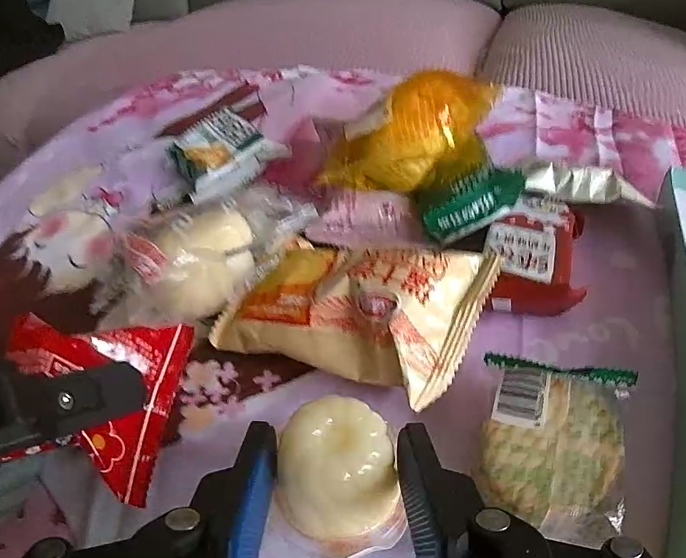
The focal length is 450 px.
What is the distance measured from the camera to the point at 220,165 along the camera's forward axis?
25.7cm

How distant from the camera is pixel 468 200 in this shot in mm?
194

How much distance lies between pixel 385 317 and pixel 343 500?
6.6cm

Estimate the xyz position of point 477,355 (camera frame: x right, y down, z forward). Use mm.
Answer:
(55, 30, 176)

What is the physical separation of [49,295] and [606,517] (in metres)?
0.290

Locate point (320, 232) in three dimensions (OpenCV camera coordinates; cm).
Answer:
(-1.1, -2.3, 22.3)

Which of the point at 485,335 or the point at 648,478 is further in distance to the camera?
the point at 485,335

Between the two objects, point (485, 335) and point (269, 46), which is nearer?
point (485, 335)

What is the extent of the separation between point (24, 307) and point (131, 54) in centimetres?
63.4

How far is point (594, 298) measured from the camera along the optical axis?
18.8 centimetres

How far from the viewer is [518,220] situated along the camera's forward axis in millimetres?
200

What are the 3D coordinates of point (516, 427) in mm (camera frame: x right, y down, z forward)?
(56, 47, 133)

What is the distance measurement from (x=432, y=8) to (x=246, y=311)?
0.692 meters

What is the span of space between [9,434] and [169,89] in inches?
17.86

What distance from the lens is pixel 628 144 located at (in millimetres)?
282

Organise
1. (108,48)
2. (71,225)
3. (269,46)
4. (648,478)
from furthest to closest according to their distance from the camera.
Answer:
(108,48) > (269,46) > (71,225) > (648,478)

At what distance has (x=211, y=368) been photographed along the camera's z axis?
186 millimetres

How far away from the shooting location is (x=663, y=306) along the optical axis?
180 millimetres

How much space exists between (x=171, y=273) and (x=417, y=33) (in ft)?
1.726

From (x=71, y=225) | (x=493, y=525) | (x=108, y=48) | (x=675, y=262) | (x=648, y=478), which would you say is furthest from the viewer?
(x=108, y=48)

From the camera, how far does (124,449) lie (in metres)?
0.140

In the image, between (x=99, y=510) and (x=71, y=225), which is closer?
(x=99, y=510)

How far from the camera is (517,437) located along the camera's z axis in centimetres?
13.0
